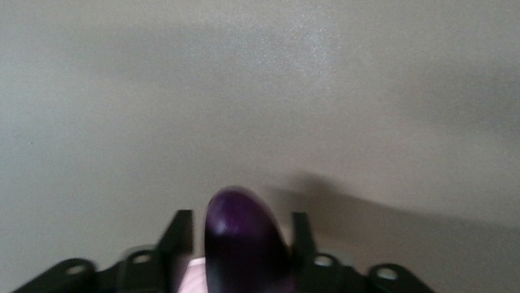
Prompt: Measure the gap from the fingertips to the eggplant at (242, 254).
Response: 0.7 inches

